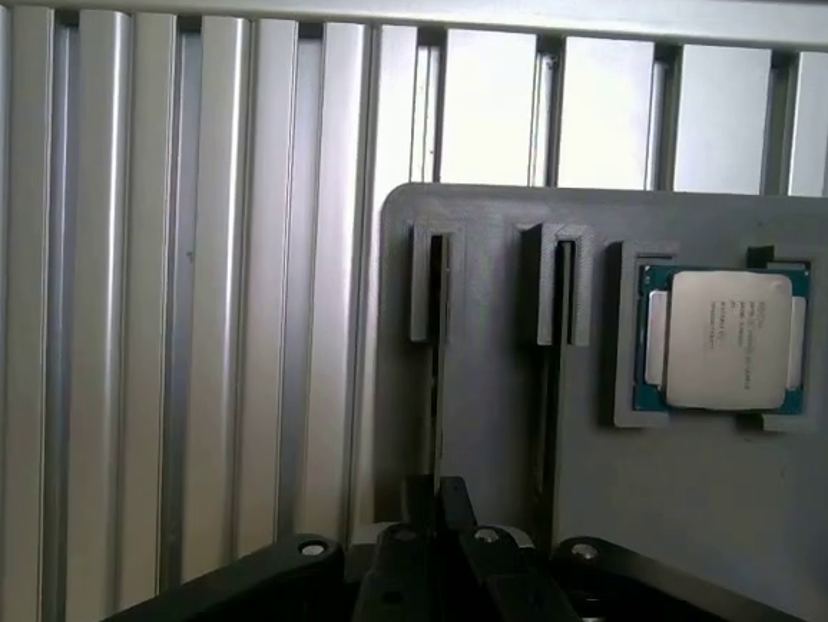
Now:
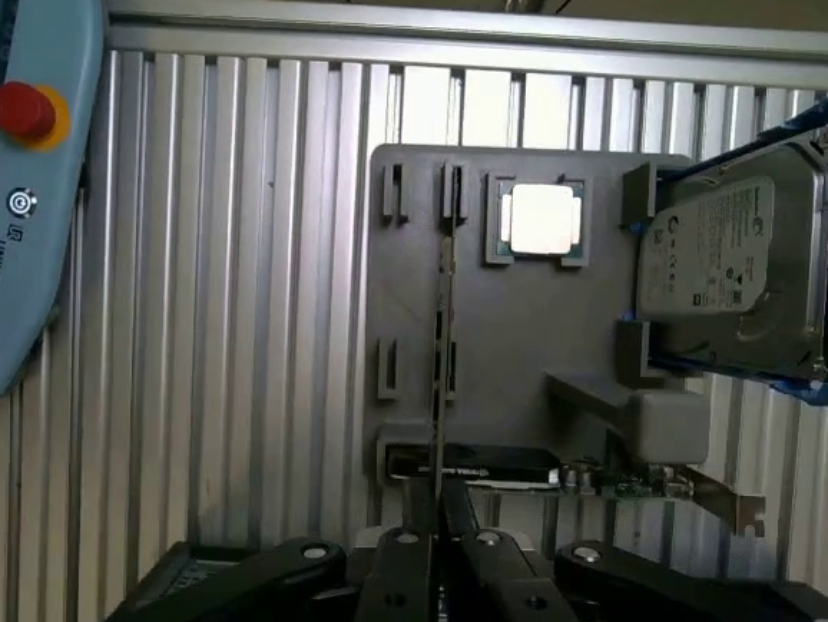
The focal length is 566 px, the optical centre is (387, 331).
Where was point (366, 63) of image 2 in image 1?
[371, 24]
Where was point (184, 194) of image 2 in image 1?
[17, 278]
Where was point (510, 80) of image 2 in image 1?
[654, 57]
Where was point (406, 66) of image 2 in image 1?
[450, 30]
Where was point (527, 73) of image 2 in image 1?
[687, 45]
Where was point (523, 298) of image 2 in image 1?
[677, 485]
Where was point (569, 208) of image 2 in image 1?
[784, 319]
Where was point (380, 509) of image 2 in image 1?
out of view
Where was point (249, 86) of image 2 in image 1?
[144, 67]
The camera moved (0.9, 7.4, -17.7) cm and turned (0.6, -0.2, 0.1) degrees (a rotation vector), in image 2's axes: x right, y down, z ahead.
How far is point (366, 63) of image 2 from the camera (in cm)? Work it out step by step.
Match in image 1: (371, 24)
Lens distortion: small
Without the rotation = (371, 24) rotated by (-0.6, 0.2, -0.1) degrees = (373, 32)
Shift in y = 32 − 63 = -31 px
Pixels from centre = 32 − 331 = -299 px
Depth = (focal length × move down − pixels from centre × move ahead) ÷ shift = (566 × 7.4 − (-299) × (-17.7)) ÷ (-31) = (4188.4 − 5292.3) ÷ (-31) = -1103.9 ÷ (-31) = 35.6 cm
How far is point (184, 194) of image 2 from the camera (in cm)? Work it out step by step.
Match in image 1: (17, 278)
Lens distortion: small
Without the rotation = (17, 278) rotated by (-0.6, 0.2, -0.1) degrees = (20, 285)
Shift in x = 20 − 184 = -164 px
Pixels from centre = 20 − 387 = -367 px
Depth = (focal length × move right − pixels from centre × move ahead) ÷ shift = (566 × 0.9 − (-367) × (-17.7)) ÷ (-164) = (509.4 − 6495.9) ÷ (-164) = -5986.5 ÷ (-164) = 36.5 cm
